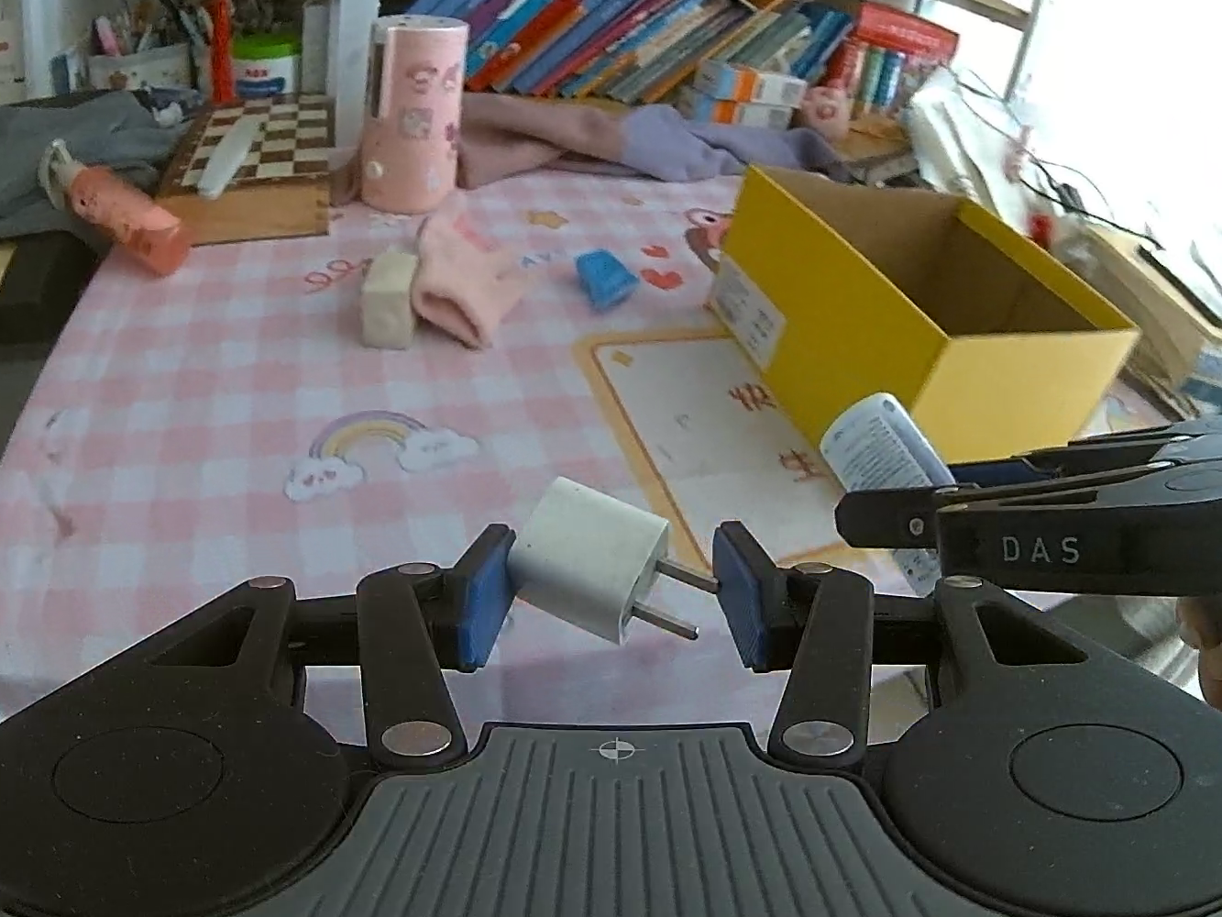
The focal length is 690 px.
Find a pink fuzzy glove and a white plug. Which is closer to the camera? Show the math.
Pink fuzzy glove: at (471, 283), depth ≈ 42.2 cm
White plug: at (588, 557), depth ≈ 13.0 cm
Depths: 13.0 < 42.2
Closer: white plug
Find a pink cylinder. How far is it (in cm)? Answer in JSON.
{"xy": [415, 76], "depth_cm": 48.3}
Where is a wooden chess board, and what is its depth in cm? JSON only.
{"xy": [278, 193], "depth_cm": 46.4}
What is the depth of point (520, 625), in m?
0.27
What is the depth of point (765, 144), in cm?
80.5
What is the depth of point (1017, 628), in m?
0.08
